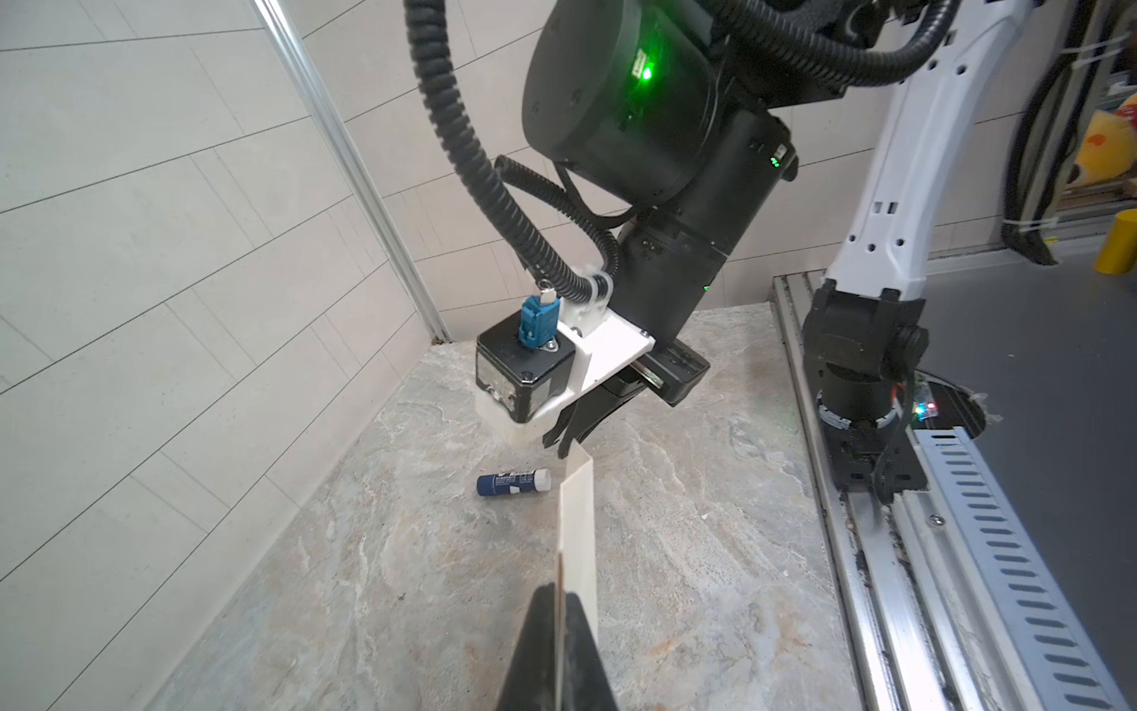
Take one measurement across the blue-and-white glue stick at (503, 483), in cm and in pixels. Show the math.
True size ≈ 10.1 cm
Opposite edges: (476, 486), (550, 479)
Apparent size = √((550 - 476)² + (486 - 479)²) = 74 px
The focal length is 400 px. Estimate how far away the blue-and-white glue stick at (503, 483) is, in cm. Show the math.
Depth = focal length × true size / apparent size = 400 × 10.1 / 74 = 54.6 cm
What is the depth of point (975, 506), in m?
0.34
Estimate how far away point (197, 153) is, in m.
0.57
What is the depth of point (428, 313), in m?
0.95
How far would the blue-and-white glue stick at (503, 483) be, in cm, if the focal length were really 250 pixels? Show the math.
Depth = focal length × true size / apparent size = 250 × 10.1 / 74 = 34.1 cm
